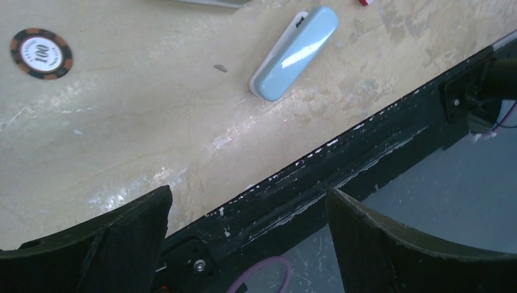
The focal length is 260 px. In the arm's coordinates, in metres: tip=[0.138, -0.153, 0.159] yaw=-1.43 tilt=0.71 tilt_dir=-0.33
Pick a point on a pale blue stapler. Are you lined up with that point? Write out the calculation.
Pale blue stapler: pixel (311, 27)
Spot straight below the gripper: (203, 142)
Gap right in the image ≈ 0.094 m
Gap up in the image ≈ 0.114 m
Image right, in the arm's axes = (cos(yaw), sin(yaw)) = (cos(-1.43), sin(-1.43)) = (0.140, -0.990)
Image up, in the arm's axes = (-sin(yaw), cos(yaw)) = (0.990, 0.140)
Move = gap right × image right + gap up × image up = 0.094 × (0.140, -0.990) + 0.114 × (0.990, 0.140) = (0.126, -0.077) m
Target = tip + move = (0.138, -0.153) + (0.126, -0.077) = (0.264, -0.230) m
Distance to move = √(0.126² + (-0.077)²) = 0.148 m
Lined up (within 0.02 m)? 0.148 ≥ 0.02, so no
